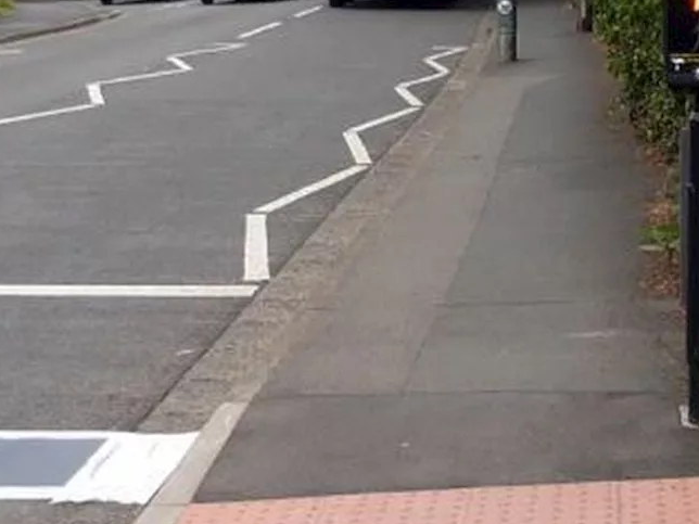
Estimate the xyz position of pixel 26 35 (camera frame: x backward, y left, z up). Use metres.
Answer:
(-32.34, 5.76, 4.05)

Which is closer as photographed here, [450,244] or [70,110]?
[450,244]

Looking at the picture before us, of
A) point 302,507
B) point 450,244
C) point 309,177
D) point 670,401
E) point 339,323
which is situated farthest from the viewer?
point 309,177

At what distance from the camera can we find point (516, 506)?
6.11m

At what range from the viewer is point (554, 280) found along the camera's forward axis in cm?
983

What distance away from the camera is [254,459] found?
6789 mm

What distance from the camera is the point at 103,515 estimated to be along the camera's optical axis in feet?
20.7

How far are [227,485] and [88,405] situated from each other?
1510 millimetres

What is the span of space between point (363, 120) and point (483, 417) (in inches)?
461

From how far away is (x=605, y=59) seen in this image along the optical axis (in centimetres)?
2064

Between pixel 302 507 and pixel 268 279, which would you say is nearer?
pixel 302 507

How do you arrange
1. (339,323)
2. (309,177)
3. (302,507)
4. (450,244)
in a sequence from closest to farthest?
(302,507) → (339,323) → (450,244) → (309,177)

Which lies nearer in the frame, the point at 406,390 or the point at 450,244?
the point at 406,390

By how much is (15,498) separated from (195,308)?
11.0 ft

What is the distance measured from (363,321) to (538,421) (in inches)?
80.8

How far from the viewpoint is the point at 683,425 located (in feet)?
22.7

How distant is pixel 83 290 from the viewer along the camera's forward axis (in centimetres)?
1020

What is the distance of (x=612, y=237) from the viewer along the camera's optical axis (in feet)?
36.3

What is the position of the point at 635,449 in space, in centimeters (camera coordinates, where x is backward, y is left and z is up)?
(-669, -102, -67)

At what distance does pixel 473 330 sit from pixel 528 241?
242cm

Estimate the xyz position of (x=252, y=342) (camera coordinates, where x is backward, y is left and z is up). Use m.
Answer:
(-8.95, 0.47, -0.39)

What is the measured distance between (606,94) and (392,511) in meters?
13.7

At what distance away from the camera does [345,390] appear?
7.73 meters
